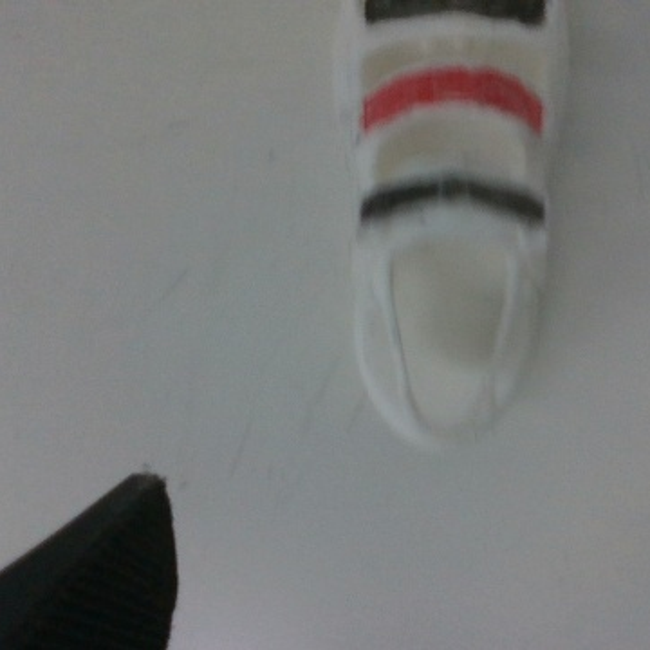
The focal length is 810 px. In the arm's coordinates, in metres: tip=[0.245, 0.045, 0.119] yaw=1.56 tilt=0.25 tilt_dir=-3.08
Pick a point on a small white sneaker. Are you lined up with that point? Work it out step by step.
Small white sneaker: pixel (450, 217)
Going straight down, the gripper lands at: (402, 413)
Error right in the picture ≈ 0.010 m
Error up in the picture ≈ 0.051 m
Picture right, in the arm's axes = (cos(yaw), sin(yaw)) = (cos(1.56), sin(1.56)) = (0.011, 1.000)
Picture up, in the arm's axes = (-sin(yaw), cos(yaw)) = (-1.000, 0.011)
Move = error right × picture right + error up × picture up = 0.010 × (0.011, 1.000) + 0.051 × (-1.000, 0.011) = (-0.051, 0.011) m
Goal = tip + move = (0.245, 0.045) + (-0.051, 0.011) = (0.194, 0.056) m
Length of the move = √((-0.051)² + 0.011²) = 0.052 m
Lined up (within 0.02 m)? 0.052 ≥ 0.02, so no
